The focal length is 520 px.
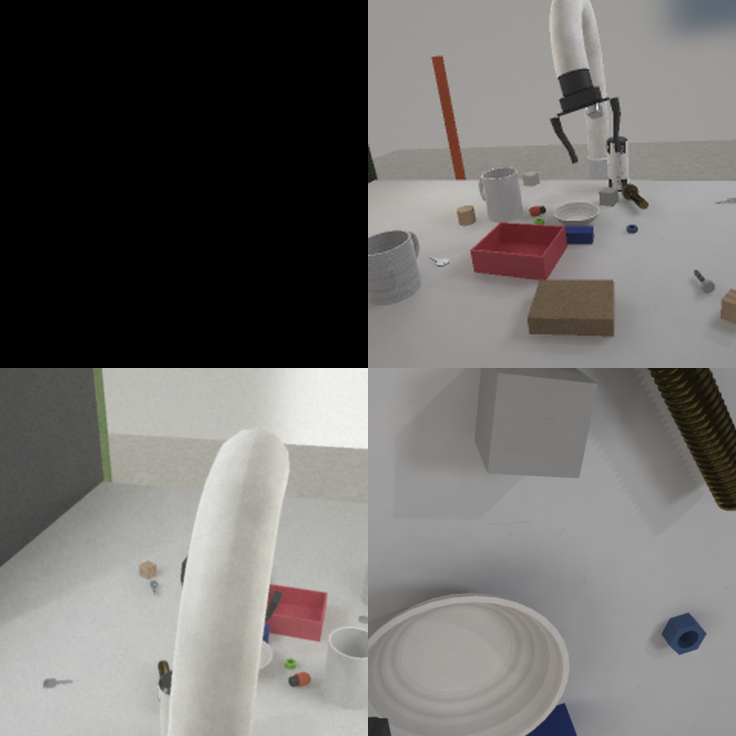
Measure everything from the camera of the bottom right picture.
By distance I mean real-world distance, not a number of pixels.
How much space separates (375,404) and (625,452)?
0.340 feet

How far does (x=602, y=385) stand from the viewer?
0.680ft

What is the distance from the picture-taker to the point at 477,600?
21.1 cm

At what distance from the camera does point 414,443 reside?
19.9cm

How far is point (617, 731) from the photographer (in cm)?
32.4

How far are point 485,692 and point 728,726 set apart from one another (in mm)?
182

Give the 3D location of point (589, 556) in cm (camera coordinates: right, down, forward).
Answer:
(1.8, 0.2, 24.9)

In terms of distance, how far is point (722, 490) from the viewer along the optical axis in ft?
0.724

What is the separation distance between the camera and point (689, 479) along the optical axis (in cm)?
24.1

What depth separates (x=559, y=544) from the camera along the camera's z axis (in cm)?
24.1

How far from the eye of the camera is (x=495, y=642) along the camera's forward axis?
0.256 metres

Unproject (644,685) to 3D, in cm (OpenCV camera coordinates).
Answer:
(5.5, 7.9, 30.8)

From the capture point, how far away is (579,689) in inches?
11.63

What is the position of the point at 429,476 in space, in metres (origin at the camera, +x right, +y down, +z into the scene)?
(-0.049, -0.030, 0.208)
